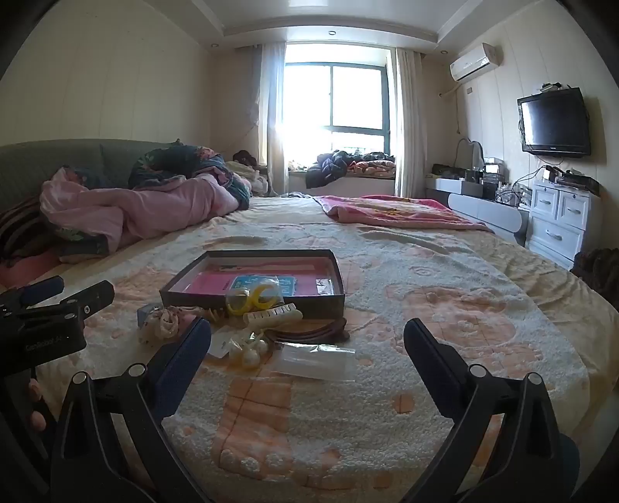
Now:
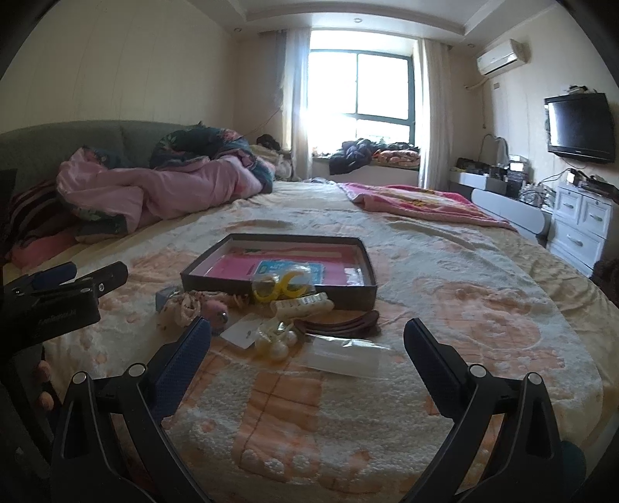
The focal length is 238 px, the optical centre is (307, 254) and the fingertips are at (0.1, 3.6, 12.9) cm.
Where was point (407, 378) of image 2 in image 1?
[375, 380]
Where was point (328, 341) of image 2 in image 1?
[296, 348]
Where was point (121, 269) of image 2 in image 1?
[107, 288]
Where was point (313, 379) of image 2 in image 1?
[284, 384]
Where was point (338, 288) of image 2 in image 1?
[306, 298]
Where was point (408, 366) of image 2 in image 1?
[376, 368]
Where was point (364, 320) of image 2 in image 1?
[331, 328]
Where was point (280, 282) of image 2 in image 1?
[251, 295]
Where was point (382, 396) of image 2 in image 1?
[349, 397]
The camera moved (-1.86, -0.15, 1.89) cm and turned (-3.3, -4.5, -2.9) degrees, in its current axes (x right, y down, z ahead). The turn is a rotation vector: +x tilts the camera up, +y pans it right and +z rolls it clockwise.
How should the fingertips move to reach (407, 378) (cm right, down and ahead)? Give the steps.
Same point in image 1: (375, 380)
Lens distortion: too large to triangulate
Depth ≈ 19.9 cm
Right of the camera ≈ 10.1 cm
Down from the camera ≈ 12.4 cm
Offset = (right, down, depth) - fingertips = (10.1, 12.4, 19.9) - (0.1, 3.6, 12.9) = (10.0, 8.8, 7.0) cm
Between the fingers? no
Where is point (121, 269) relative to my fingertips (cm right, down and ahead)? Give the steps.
Same point in image 1: (107, 288)
Lens distortion: too large to triangulate
Depth ≈ 14.2 cm
Right of the camera ≈ -14.3 cm
Down from the camera ≈ 1.1 cm
Offset = (right, down, depth) - fingertips = (-14.3, 1.1, 14.2) - (0.1, 3.6, 12.9) = (-14.4, -2.5, 1.3) cm
Between the fingers? no
